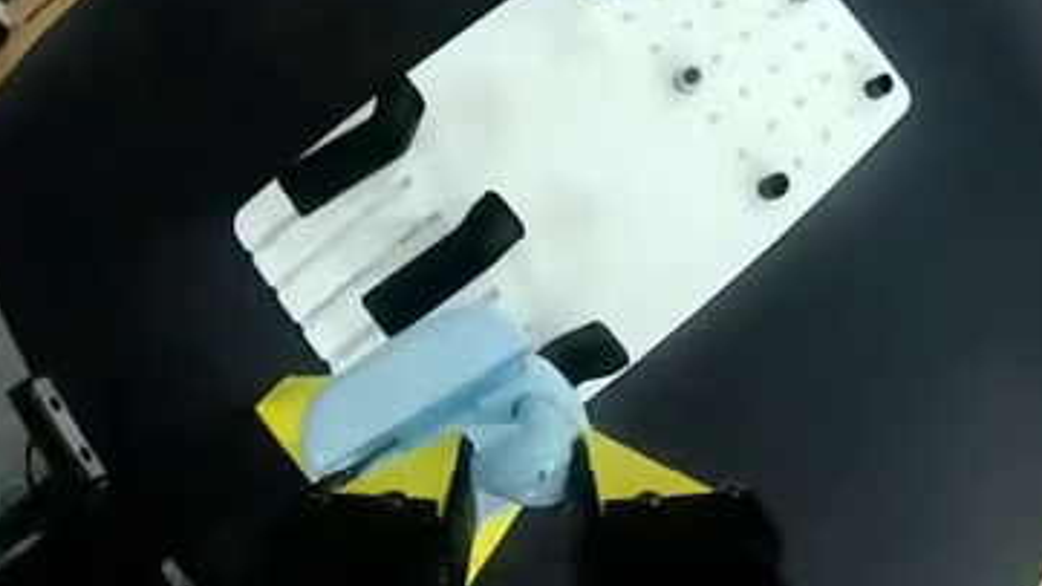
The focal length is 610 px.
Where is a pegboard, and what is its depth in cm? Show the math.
Position in the image: (682, 64)
Opposite edges: (466, 32), (692, 313)
Size in pixels = sqrt((692 - 466)^2 + (313 - 32)^2) = 361 px
True size: about 15.8 cm
Depth = focal length * true size / size in pixels = 610 * 15.8 / 361 = 26.7 cm
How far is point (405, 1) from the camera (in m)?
0.27
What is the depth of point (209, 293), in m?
0.25
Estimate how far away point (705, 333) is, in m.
0.26
